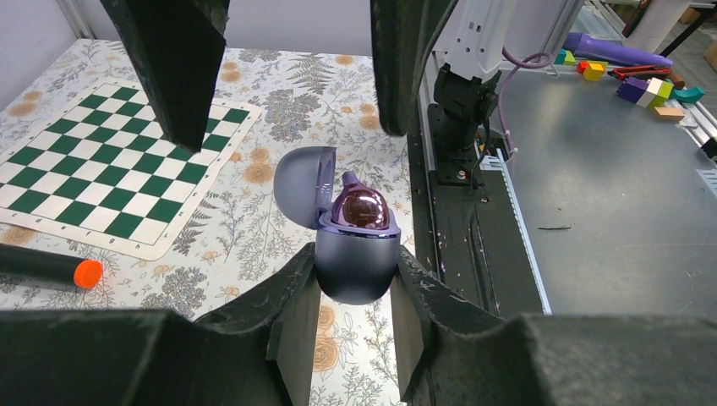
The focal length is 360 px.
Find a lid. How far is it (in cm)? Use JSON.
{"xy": [304, 172], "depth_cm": 11.0}
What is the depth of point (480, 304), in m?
0.44
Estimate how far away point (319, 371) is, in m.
0.39
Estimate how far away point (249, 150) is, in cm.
59.3
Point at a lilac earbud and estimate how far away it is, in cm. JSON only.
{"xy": [359, 211], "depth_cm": 11.4}
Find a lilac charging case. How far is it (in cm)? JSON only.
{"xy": [357, 249], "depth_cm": 10.8}
